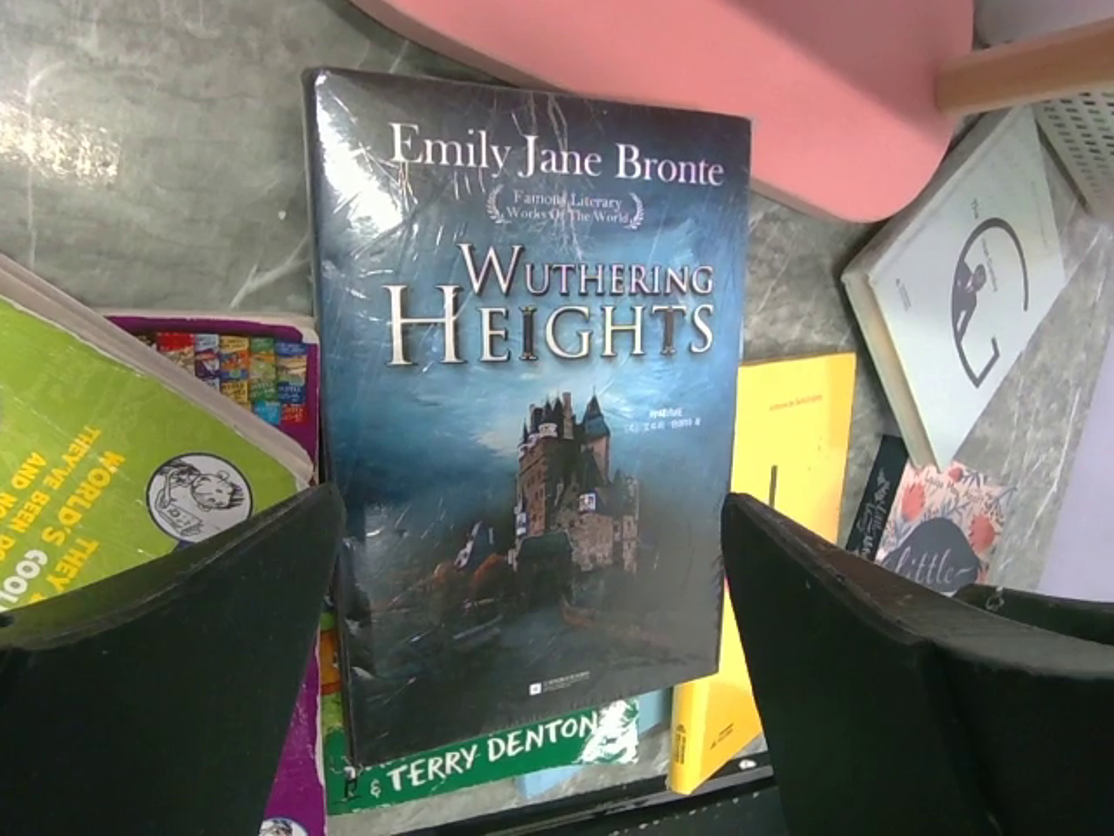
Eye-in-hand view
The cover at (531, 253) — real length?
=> 21.3 cm
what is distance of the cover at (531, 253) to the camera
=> 21.4 cm
